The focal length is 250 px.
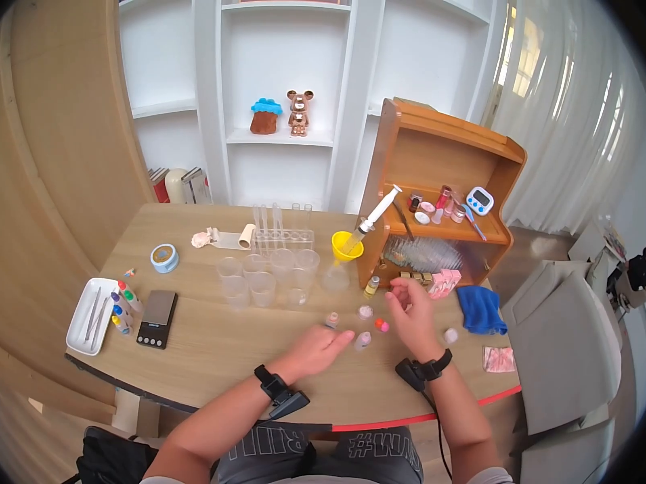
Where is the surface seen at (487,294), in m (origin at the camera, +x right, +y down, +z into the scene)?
(0.452, 0.143, 0.557)

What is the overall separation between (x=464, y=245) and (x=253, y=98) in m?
1.313

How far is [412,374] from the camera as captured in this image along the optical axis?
1.248 feet

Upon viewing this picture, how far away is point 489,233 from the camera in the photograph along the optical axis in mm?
485

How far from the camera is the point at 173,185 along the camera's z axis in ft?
4.622

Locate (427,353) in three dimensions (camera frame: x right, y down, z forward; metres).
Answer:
(0.178, 0.186, 0.358)

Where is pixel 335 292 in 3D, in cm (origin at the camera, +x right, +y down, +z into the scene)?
(2.9, 11.4, 55.3)

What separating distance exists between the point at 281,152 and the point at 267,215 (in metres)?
0.961

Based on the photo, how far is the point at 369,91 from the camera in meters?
1.064

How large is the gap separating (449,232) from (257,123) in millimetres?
1193

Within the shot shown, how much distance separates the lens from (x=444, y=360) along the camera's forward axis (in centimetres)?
35.0

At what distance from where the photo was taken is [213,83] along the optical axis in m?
0.973

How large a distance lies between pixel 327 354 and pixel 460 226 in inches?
14.89

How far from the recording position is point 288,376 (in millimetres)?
352

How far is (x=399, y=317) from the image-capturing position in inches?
15.09

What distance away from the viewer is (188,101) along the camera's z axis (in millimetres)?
1017
